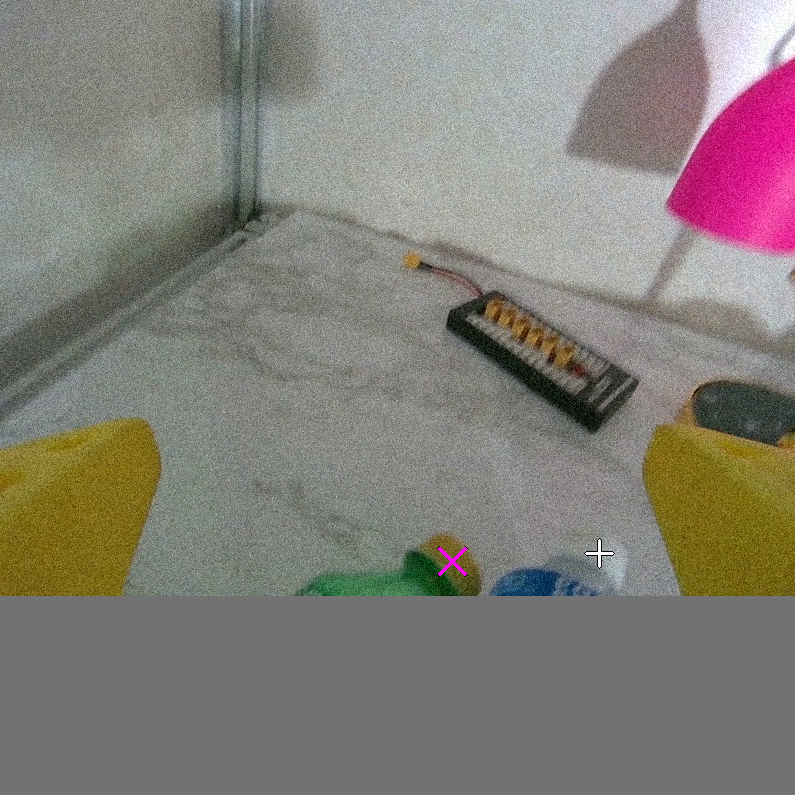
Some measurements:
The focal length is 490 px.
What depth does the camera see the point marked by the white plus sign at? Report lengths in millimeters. 212
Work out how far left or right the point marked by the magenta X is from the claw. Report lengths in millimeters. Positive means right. +22
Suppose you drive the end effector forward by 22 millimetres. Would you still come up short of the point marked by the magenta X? Yes
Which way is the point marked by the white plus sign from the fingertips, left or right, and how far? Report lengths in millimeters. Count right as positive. +87
